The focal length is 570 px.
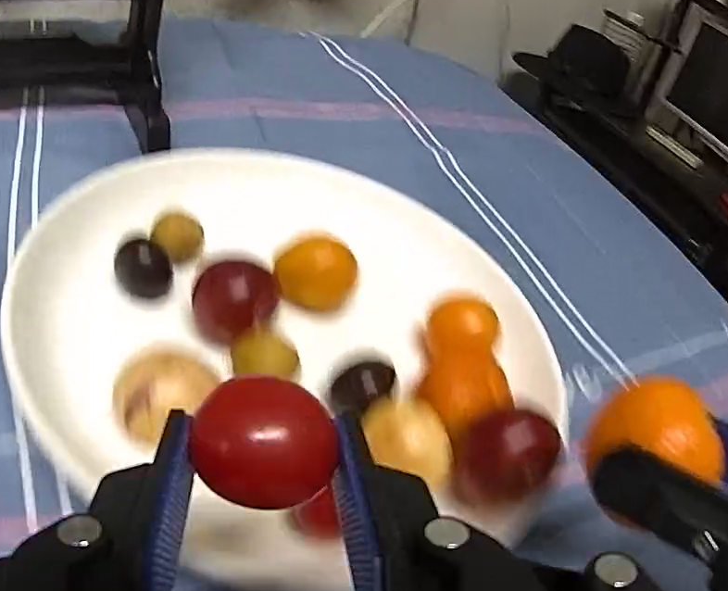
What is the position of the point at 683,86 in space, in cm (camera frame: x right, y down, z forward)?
(89.5, -54.3, 130.3)

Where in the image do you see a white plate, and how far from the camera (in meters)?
[67, 285], 0.224 meters

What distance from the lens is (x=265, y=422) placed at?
0.10 m

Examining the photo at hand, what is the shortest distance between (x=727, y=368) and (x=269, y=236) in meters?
0.34

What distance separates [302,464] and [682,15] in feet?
5.47

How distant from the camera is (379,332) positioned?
0.939 ft

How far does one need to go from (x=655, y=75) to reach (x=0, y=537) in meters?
1.69

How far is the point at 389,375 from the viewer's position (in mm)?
231

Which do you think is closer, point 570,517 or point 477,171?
point 570,517

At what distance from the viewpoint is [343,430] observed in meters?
0.11

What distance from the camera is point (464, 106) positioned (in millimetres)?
545

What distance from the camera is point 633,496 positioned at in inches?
5.04

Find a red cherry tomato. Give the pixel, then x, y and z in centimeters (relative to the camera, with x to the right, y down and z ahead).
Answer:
(263, 454), at (-1.8, 3.0, 10.3)

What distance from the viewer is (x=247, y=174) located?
31.8cm

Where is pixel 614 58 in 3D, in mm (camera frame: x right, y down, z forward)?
(586, -516, 1120)

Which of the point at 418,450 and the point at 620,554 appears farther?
the point at 418,450

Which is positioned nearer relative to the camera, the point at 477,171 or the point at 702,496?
the point at 702,496

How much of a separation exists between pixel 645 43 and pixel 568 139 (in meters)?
0.40

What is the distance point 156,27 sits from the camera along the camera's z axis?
349 mm
